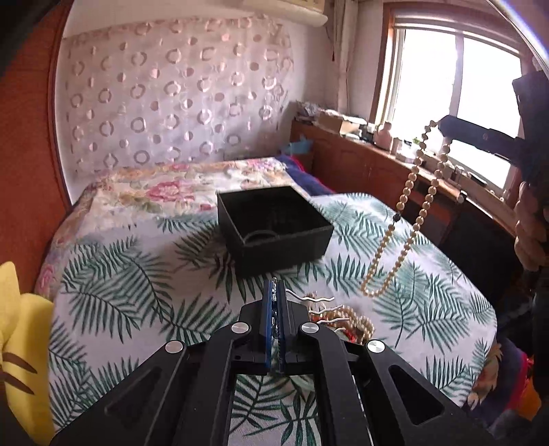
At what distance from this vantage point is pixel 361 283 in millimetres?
269

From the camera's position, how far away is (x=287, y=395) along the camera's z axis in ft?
0.488

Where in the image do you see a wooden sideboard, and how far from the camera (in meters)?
(377, 165), 1.334 meters

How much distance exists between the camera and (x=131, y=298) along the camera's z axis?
201 millimetres

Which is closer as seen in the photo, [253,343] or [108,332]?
[253,343]

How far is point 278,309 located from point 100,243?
33.1 centimetres

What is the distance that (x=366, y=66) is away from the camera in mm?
1443

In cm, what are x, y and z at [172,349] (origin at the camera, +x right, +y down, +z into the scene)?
(-3.6, 4.1, 6.0)

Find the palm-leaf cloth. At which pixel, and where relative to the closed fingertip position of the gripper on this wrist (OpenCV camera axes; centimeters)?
(120, 281), offset (-19.9, 2.8, 8.5)

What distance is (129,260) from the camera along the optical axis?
246 millimetres

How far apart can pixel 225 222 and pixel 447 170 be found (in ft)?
5.403

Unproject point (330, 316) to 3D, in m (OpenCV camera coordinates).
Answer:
(0.061, 0.091, 0.214)

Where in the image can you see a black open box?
(275, 226)

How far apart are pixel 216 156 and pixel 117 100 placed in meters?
1.186

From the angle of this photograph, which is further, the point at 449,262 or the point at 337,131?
the point at 337,131

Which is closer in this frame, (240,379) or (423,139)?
(423,139)

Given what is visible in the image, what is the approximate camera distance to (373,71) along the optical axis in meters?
1.413

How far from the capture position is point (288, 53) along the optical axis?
5.116ft

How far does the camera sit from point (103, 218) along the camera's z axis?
68.3 cm

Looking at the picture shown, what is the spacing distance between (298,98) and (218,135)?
953 mm
